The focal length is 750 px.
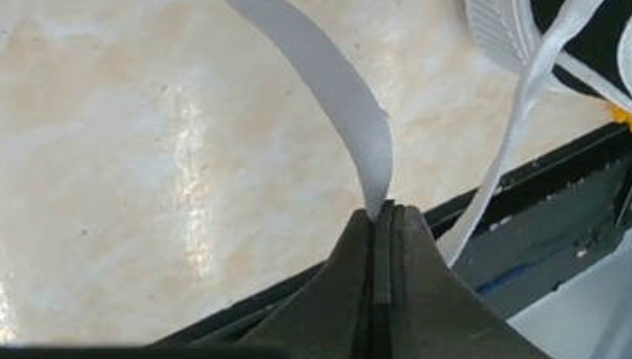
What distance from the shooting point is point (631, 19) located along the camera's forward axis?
213mm

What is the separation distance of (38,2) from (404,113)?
16.2 cm

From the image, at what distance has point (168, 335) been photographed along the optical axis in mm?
324

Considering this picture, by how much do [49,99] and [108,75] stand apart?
0.02m

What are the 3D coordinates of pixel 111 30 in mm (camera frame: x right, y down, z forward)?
(-57, -42, 215)

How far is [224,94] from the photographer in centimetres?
25.4

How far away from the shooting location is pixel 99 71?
0.22m

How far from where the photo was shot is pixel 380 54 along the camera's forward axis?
28.4cm

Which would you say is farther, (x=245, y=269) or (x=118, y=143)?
(x=245, y=269)

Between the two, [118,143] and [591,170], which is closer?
[118,143]

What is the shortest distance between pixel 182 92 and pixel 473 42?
0.13m

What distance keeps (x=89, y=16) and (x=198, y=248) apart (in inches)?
4.58

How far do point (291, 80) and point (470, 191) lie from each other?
161 mm

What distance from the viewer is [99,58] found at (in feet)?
0.72

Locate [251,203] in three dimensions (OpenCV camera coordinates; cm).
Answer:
(-2.4, 0.9, 29.8)

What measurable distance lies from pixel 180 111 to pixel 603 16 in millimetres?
136

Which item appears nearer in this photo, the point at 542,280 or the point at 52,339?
the point at 52,339

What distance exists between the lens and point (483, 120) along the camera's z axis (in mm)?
356

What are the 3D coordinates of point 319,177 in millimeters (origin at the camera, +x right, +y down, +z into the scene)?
(2, -1, 312)

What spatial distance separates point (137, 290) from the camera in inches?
11.54

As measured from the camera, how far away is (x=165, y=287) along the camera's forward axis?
0.30m

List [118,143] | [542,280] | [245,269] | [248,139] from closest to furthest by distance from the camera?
[118,143], [248,139], [245,269], [542,280]

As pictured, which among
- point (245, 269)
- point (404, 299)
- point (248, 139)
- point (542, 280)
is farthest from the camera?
point (542, 280)
